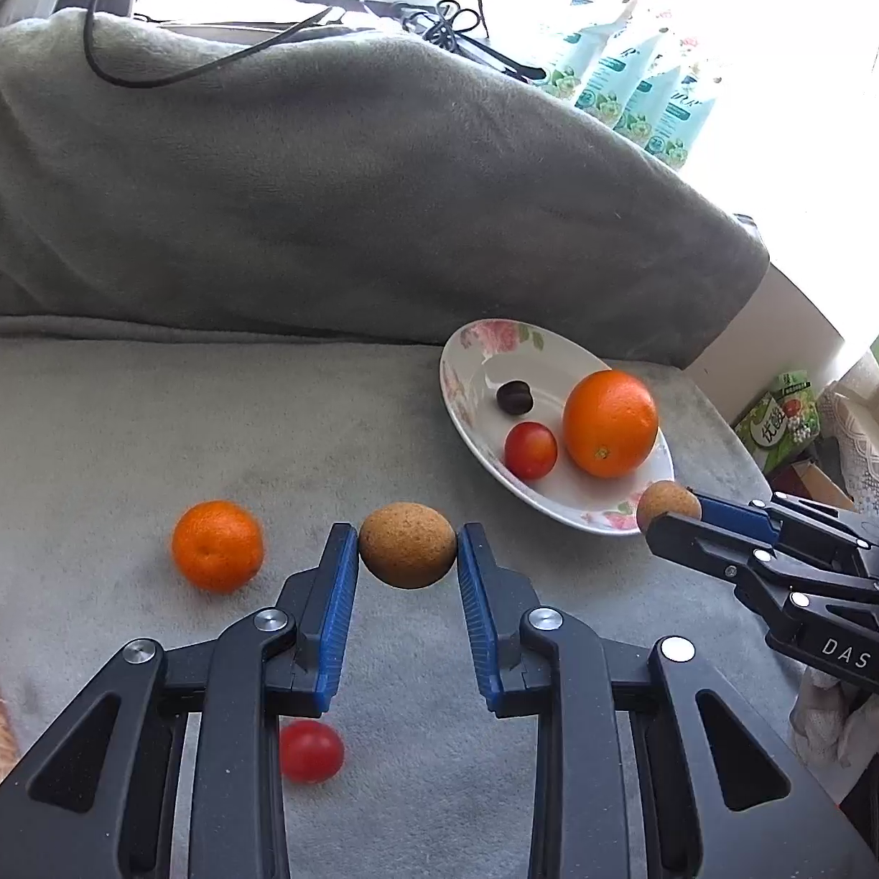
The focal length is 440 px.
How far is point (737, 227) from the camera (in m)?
0.304
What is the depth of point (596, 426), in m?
0.239
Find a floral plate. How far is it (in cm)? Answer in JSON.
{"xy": [490, 352], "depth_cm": 29.9}
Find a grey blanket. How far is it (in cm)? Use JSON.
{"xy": [378, 187], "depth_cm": 19.9}
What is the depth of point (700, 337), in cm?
41.1
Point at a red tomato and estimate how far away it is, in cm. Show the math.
Position in the image: (530, 446)
Opposite edges: (530, 421), (530, 480)
Apparent span = 480 − 421 = 59 px
Real span ≈ 3.3 cm
Distance = focal length × real span ÷ apparent span = 440 × 3.3 ÷ 59 = 24.6 cm
